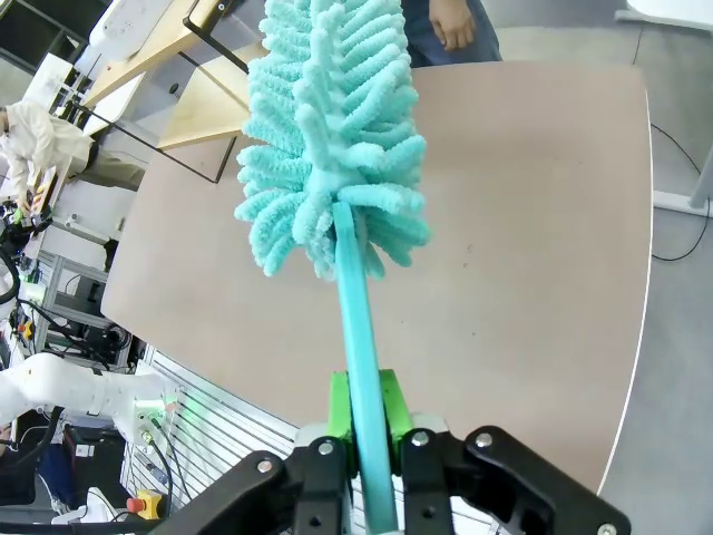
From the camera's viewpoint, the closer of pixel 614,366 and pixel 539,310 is pixel 614,366.
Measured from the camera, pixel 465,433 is 42 centimeters away.
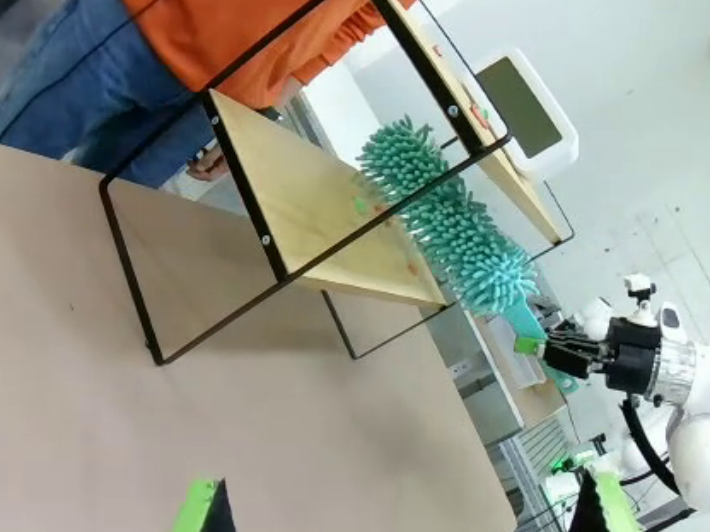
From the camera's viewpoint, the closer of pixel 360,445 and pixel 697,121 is pixel 360,445.
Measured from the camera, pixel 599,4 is 245 centimeters away.
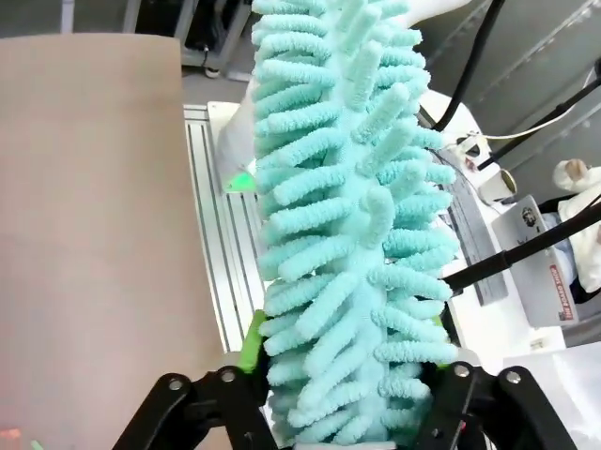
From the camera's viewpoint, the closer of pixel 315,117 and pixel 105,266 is pixel 315,117.
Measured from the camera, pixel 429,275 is 12 centimeters away.
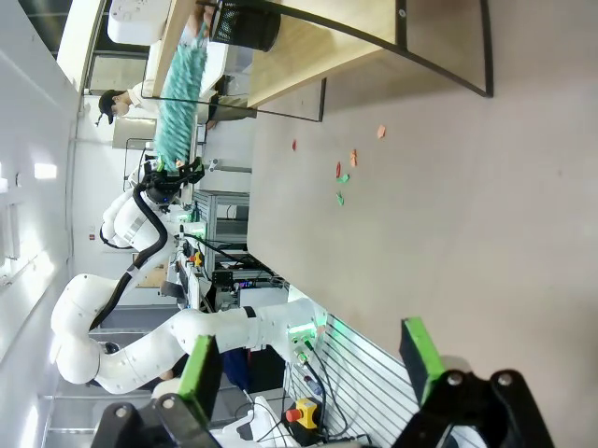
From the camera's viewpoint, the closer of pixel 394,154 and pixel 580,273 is pixel 580,273.
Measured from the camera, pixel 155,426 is 9 centimeters away.
